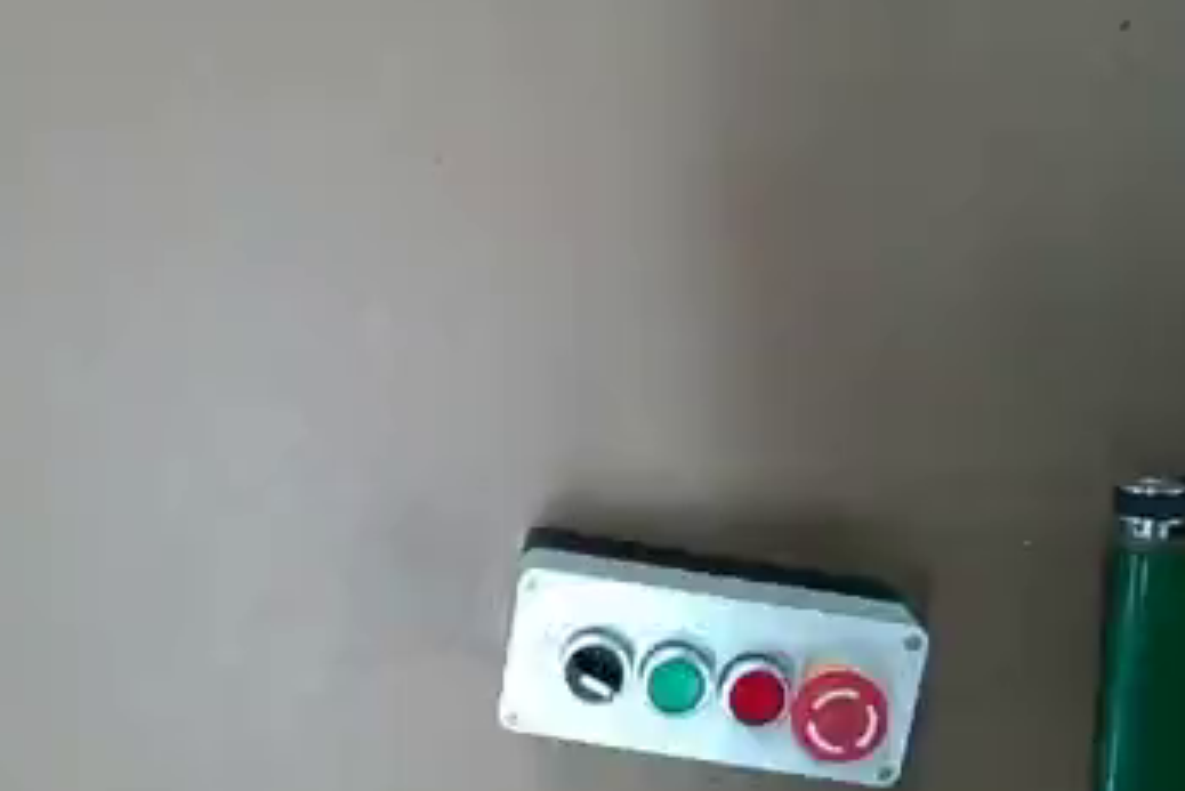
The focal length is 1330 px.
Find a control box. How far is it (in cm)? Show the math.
Position in the image: (662, 652)
Opposite edges: (512, 627), (914, 692)
Apparent span = √((914 - 512)² + (692 - 627)²) = 407 px
Actual span ≈ 16.7 cm
Distance from the camera = focal length · actual span / apparent span = 1330 · 16.7 / 407 = 54.6 cm
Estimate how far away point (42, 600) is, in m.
0.613
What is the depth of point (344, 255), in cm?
58.4
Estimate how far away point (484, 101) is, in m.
0.572
